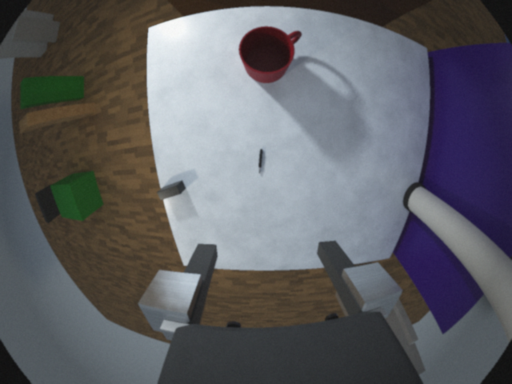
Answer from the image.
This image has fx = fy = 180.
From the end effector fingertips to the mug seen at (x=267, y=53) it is 357 mm.
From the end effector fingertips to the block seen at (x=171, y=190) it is 337 mm.
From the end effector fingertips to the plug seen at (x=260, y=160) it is 282 mm.
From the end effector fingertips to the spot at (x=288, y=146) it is 293 mm.
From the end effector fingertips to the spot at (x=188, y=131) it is 338 mm.
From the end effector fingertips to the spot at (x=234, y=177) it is 301 mm.
